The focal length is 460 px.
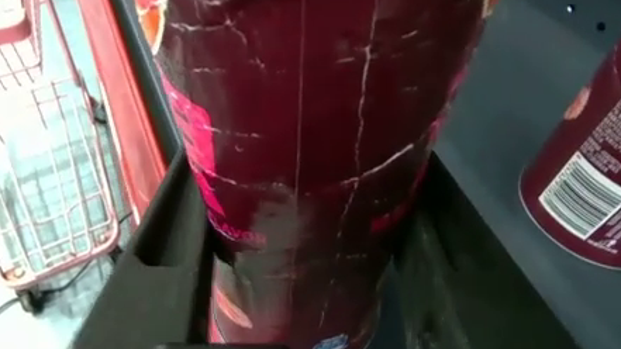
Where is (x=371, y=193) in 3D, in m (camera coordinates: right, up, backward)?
(0.010, -0.003, -0.081)

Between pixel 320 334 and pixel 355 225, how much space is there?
43mm

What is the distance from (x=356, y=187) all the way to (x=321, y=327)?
0.166ft

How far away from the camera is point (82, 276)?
103.4 centimetres

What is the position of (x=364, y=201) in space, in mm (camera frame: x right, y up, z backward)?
(9, -5, -82)

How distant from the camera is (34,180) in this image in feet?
3.780

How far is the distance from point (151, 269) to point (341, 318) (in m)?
0.053

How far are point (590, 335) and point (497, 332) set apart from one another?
0.154 metres

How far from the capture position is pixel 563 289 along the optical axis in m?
0.211

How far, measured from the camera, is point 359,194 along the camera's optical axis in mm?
80

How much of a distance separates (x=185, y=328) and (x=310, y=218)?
2.7 centimetres

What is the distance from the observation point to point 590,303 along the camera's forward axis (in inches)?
8.20

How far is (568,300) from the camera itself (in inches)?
8.20

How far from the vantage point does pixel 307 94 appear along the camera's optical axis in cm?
6.1

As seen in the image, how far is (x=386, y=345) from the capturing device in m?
0.185

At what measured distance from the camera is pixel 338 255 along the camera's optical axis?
94mm

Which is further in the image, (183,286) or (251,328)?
(251,328)

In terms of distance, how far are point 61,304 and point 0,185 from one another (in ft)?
1.290

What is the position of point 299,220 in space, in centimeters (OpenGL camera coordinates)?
(-0.2, -0.8, -8.2)
